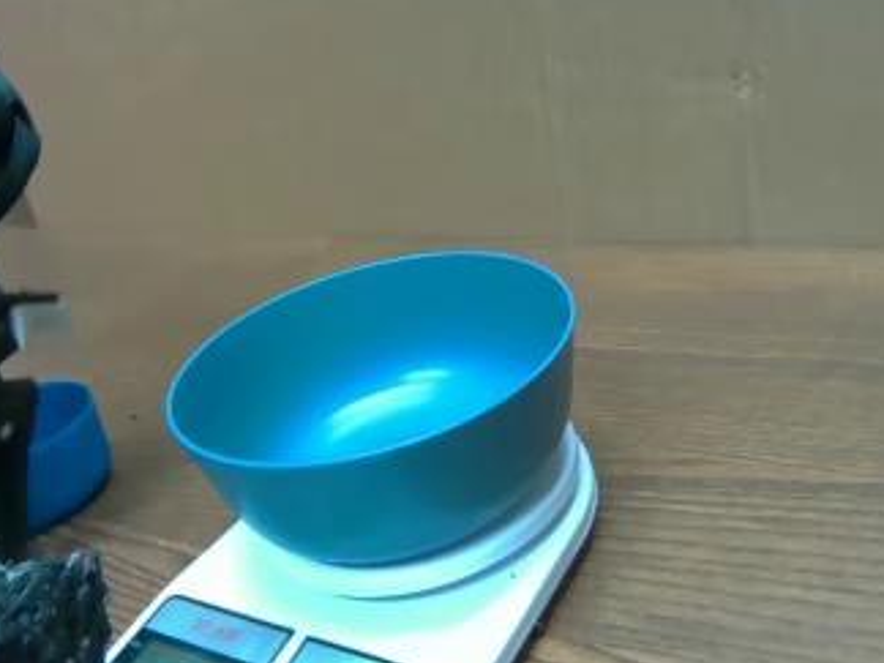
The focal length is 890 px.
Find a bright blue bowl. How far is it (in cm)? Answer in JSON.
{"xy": [372, 405], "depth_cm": 43.0}
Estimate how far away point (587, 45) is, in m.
0.634
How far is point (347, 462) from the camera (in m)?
0.287
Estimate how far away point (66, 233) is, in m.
0.970
